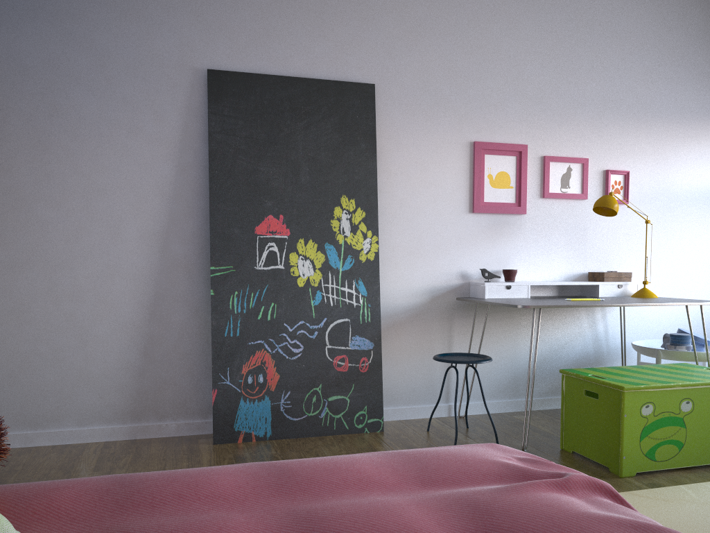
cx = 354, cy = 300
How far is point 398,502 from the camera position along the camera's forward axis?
49.6 inches

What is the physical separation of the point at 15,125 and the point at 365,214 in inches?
73.7

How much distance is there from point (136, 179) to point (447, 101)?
189 cm

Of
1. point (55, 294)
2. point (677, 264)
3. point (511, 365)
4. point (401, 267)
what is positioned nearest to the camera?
point (55, 294)

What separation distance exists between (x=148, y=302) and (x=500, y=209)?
219 cm

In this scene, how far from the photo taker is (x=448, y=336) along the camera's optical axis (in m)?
3.86

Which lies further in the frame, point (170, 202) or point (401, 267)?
point (401, 267)

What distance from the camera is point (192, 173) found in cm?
337

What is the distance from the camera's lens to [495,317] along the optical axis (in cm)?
394

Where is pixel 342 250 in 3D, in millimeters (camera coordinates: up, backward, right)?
(282, -3500, -73)

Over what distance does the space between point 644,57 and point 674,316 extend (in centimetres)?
178

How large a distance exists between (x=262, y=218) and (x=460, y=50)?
164cm

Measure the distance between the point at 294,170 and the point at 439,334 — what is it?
1.34 m

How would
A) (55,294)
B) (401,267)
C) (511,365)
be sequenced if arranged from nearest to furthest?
(55,294) → (401,267) → (511,365)

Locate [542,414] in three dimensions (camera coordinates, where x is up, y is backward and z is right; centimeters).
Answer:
(-73, -394, 120)

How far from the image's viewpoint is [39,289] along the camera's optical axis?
3.19 metres

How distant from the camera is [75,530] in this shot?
3.75 ft

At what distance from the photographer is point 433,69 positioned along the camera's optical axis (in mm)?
3730

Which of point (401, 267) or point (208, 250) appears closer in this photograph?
point (208, 250)

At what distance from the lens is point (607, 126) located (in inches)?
161

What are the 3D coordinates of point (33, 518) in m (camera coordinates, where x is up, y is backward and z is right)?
(-0.42, -1.19, -0.62)

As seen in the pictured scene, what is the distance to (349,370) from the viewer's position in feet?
11.4
